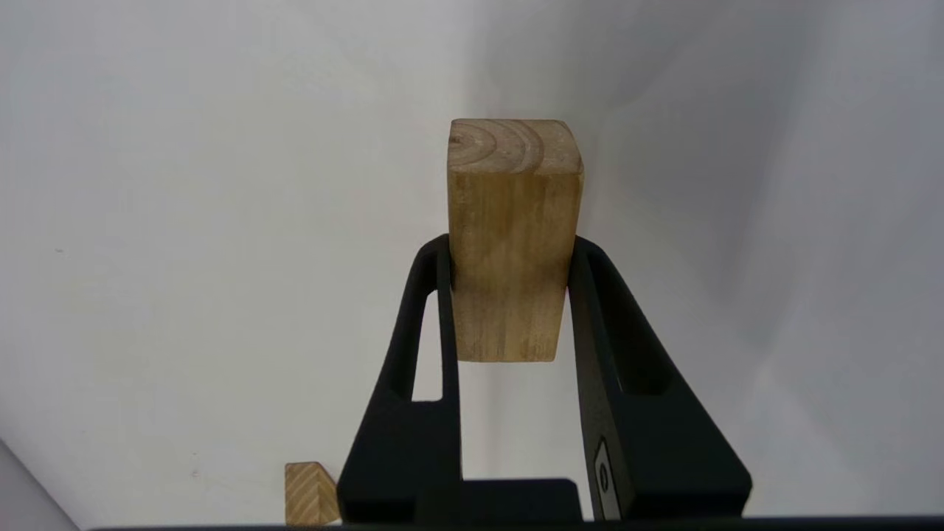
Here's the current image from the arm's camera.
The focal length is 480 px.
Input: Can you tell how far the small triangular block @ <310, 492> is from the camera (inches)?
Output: Maybe 10.8 inches.
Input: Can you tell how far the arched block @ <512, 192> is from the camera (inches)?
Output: Maybe 4.0 inches.
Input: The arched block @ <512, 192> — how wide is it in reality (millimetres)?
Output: About 29 millimetres.
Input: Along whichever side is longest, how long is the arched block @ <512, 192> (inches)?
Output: That's around 2.5 inches.
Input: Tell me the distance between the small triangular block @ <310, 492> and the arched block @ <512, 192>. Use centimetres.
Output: Roughly 24.9 centimetres in a straight line.
